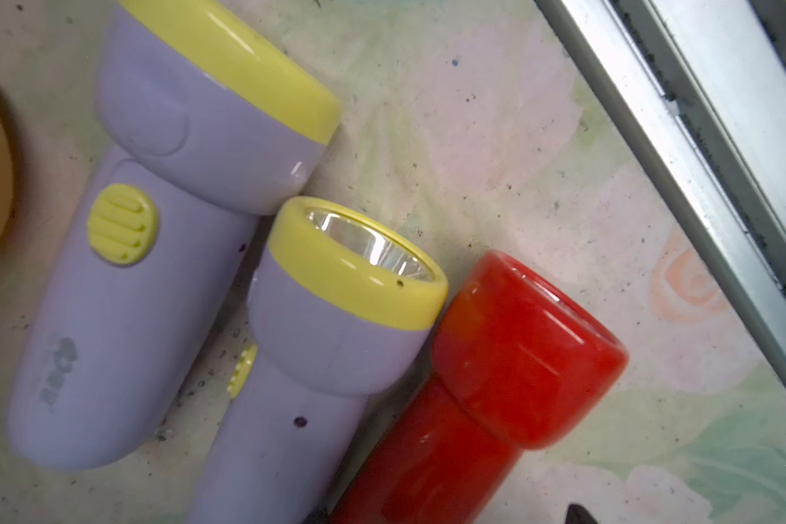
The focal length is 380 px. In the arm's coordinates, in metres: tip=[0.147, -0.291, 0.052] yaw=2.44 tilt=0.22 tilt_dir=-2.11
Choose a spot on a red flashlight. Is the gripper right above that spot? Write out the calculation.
Red flashlight: at (528, 361)
Spot straight below the gripper: (447, 502)
Offset right in the image ~ 0.018 m
Offset up in the image ~ 0.038 m
Image right, in the arm's axes = (cos(yaw), sin(yaw)) = (cos(2.44), sin(2.44)) = (-0.764, 0.645)
Image up, in the arm's axes = (-sin(yaw), cos(yaw)) = (-0.645, -0.764)
Move = offset right * image right + offset up * image up = 0.018 * (-0.764, 0.645) + 0.038 * (-0.645, -0.764) = (-0.038, -0.017) m
Target = tip + move = (0.147, -0.291) + (-0.038, -0.017) = (0.109, -0.308) m
Length of the move = sqrt((-0.038)**2 + (-0.017)**2) = 0.042 m
Lined up (within 0.02 m)? 0.042 >= 0.02, so no
